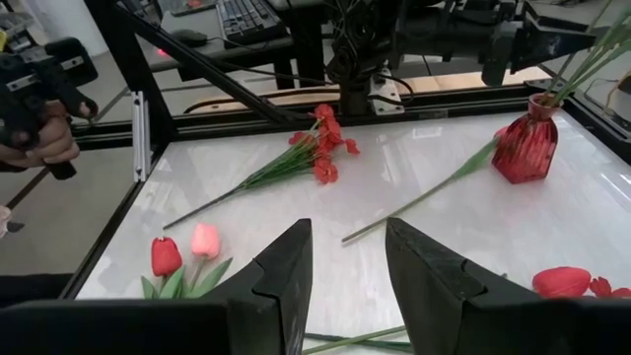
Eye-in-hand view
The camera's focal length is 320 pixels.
Question: Where does the pink tulip at (207,243) sit laterally compared with the fingertips?
Answer: 5.8 in left

Question: Determine the axial distance between the fingertips and the pink tulip at (207,243).
Answer: 9.2 in

Question: where's the red tulip at (562,282) from the tool tip, lateral vertical and depth
Answer: 8.3 in right, 5.3 in down, 5.6 in forward

Question: Let me know the depth of the green leaf at (170,291).
Answer: 13.4 in

